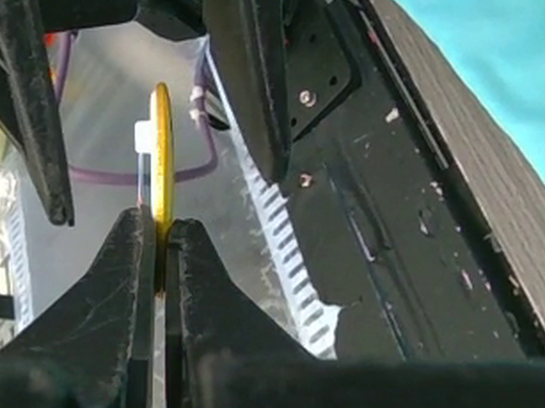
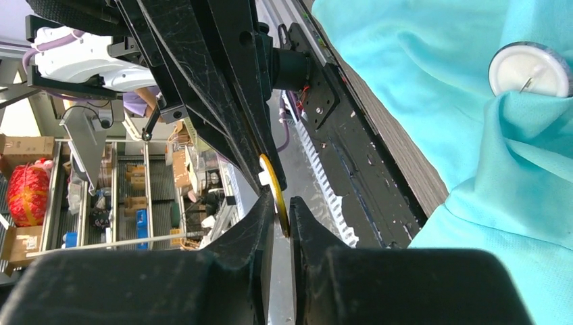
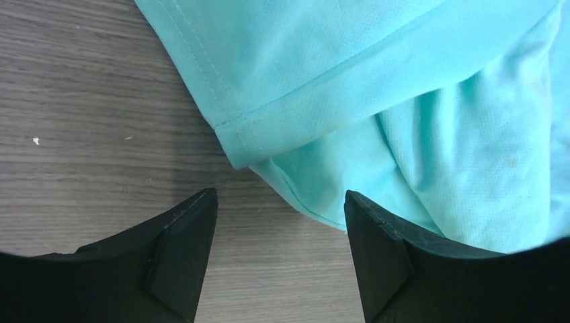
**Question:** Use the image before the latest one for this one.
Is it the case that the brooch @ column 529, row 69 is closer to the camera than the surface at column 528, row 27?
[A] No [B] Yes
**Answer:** [B]

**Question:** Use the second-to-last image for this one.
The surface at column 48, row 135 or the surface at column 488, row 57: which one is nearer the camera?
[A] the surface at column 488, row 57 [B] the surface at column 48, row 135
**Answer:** [A]

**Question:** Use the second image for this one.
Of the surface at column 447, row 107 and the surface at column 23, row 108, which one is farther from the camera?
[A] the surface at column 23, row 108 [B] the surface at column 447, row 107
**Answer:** [A]

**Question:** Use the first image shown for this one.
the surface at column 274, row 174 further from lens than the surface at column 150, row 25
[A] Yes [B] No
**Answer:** [B]

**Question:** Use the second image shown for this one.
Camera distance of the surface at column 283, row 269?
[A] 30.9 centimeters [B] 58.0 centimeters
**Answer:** [B]

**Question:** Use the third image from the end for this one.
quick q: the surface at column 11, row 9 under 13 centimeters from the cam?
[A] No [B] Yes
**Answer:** [A]

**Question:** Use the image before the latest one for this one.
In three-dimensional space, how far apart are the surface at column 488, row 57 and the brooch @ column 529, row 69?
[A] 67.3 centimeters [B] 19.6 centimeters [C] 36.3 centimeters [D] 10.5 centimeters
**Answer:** [D]

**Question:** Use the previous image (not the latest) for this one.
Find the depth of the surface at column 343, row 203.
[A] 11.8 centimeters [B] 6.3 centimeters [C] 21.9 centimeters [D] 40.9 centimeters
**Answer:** [D]

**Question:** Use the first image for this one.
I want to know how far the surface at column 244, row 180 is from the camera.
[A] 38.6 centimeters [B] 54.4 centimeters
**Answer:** [B]

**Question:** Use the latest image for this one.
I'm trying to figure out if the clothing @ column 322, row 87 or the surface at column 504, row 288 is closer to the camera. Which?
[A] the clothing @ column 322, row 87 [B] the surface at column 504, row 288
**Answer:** [B]

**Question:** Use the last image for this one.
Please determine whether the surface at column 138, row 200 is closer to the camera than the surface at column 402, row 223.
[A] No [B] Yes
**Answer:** [A]

